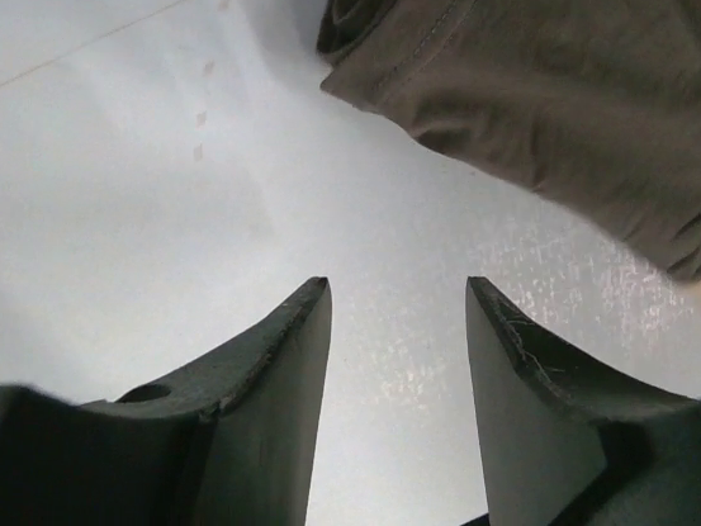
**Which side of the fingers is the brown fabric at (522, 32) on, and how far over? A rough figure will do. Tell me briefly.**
From here, 4 cm to the right.

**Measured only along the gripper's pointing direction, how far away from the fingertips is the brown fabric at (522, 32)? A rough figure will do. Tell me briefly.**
8 cm or so.

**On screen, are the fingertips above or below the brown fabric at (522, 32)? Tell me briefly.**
In the frame, the fingertips are below the brown fabric at (522, 32).

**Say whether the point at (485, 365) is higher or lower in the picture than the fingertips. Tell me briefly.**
The point at (485, 365) is lower in the picture.

